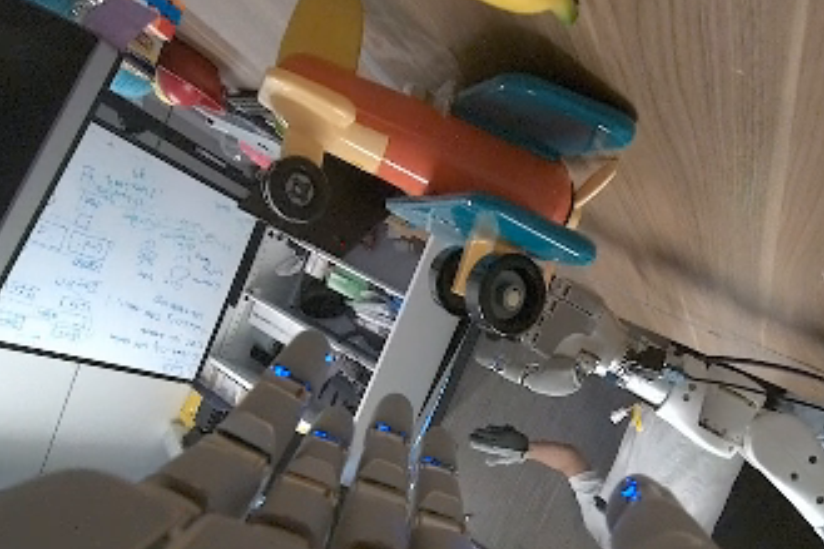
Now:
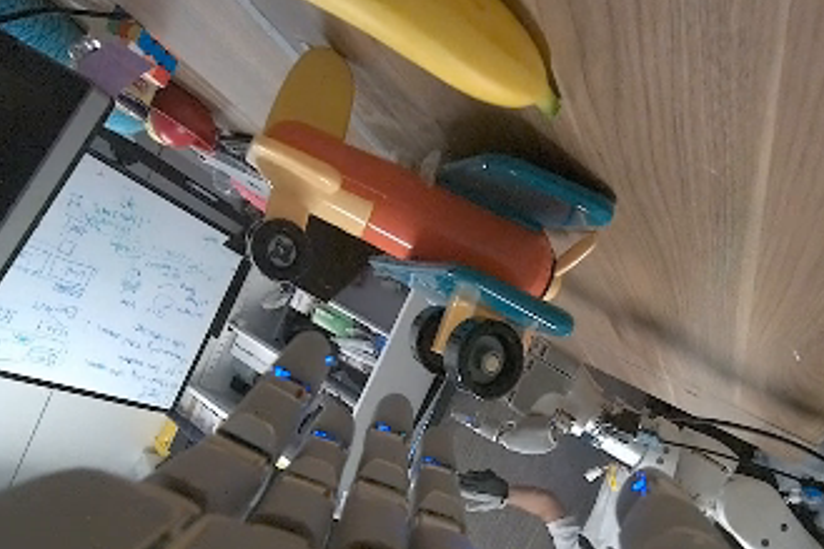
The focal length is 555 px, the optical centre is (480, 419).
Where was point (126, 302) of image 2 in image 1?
[144, 274]
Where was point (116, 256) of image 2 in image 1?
[131, 229]
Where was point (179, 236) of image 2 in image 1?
[191, 206]
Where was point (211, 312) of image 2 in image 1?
[227, 281]
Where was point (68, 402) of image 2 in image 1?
[96, 376]
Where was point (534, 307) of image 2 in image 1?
[557, 234]
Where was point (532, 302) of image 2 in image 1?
[554, 229]
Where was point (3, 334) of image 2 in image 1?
[27, 311]
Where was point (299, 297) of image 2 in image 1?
[313, 260]
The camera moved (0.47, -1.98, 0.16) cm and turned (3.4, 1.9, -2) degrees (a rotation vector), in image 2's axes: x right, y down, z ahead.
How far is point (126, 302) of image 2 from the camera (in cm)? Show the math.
Same point in image 1: (144, 274)
Lens distortion: small, but non-square pixels can throw off triangulation
Depth ≈ 205.0 cm
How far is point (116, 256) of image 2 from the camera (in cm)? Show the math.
Same point in image 1: (131, 229)
Lens distortion: small, but non-square pixels can throw off triangulation
Depth ≈ 196.1 cm
